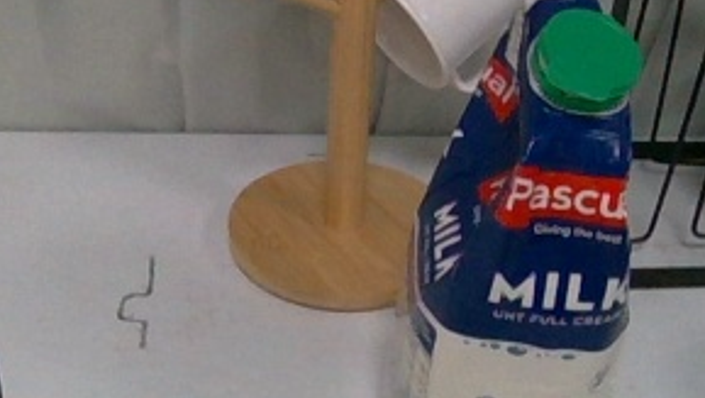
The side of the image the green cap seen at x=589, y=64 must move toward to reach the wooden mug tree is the left.
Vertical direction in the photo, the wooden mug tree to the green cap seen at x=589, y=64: up.
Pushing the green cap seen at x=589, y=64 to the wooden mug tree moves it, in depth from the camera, farther
